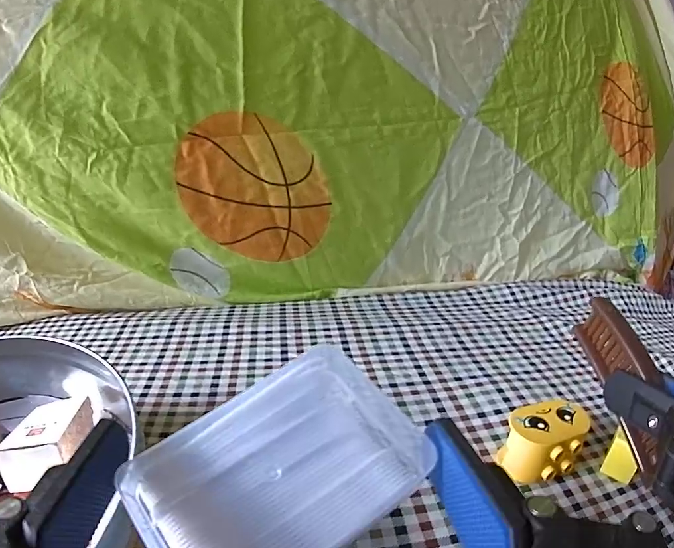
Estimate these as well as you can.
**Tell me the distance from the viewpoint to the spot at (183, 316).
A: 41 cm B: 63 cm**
A

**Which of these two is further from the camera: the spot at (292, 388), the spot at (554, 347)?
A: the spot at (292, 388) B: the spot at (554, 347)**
B

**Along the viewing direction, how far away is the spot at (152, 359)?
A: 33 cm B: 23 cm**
A

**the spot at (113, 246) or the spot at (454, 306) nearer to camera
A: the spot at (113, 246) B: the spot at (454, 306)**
A

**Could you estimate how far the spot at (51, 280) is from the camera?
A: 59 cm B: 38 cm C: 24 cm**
B

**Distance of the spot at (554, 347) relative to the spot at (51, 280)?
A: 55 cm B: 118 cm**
A

